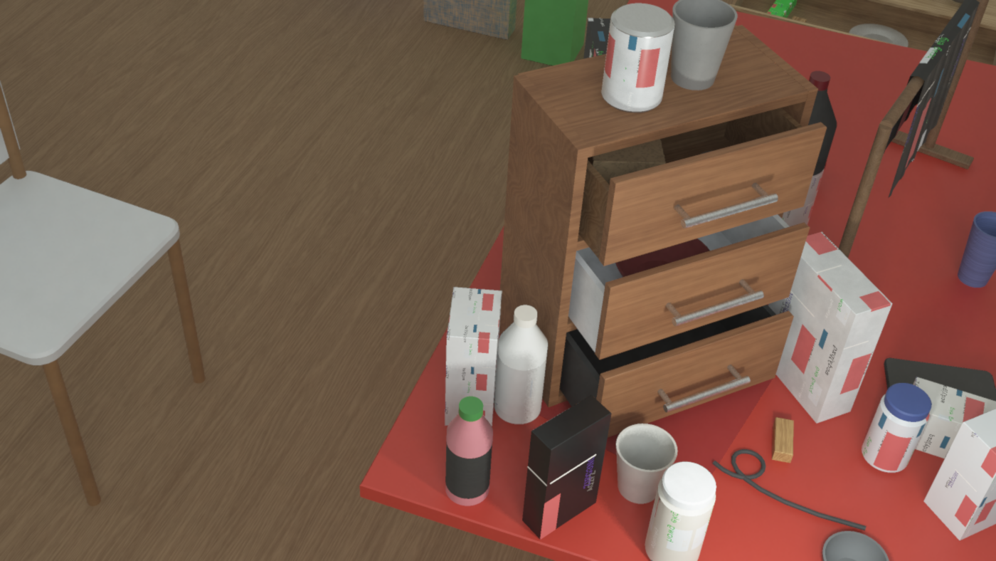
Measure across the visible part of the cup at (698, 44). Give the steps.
Real span ≈ 6.5 cm
Endpoints: (671, 44), (726, 45)
Apparent span = √((726 − 671)² + (45 − 44)²) = 55 px
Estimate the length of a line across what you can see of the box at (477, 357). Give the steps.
Real span ≈ 6.6 cm
Endpoints: (446, 356), (496, 359)
Apparent span = √((496 − 446)² + (359 − 356)²) = 50 px
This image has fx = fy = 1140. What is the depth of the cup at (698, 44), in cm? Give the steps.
Distance from the camera = focal length × real span ÷ apparent span = 1140 × 6.5 ÷ 55 = 134.7 cm
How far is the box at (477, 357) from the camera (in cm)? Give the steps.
Distance from the camera = focal length × real span ÷ apparent span = 1140 × 6.6 ÷ 50 = 150.5 cm
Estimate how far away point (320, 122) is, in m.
3.403
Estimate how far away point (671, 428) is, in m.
1.591
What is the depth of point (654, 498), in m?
1.499
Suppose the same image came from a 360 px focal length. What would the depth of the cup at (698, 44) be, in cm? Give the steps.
Distance from the camera = focal length × real span ÷ apparent span = 360 × 6.5 ÷ 55 = 42.5 cm
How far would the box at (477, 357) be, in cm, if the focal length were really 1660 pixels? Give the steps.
Distance from the camera = focal length × real span ÷ apparent span = 1660 × 6.6 ÷ 50 = 219.1 cm
